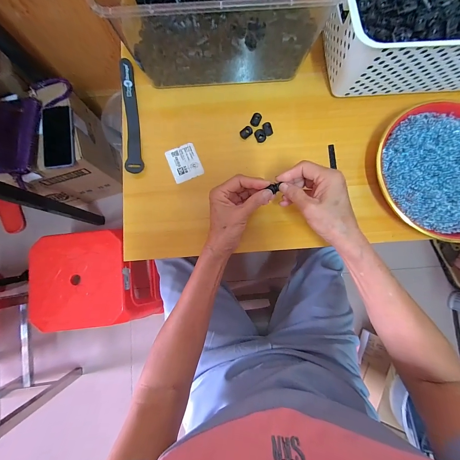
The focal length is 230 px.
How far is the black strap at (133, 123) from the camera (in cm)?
38.3
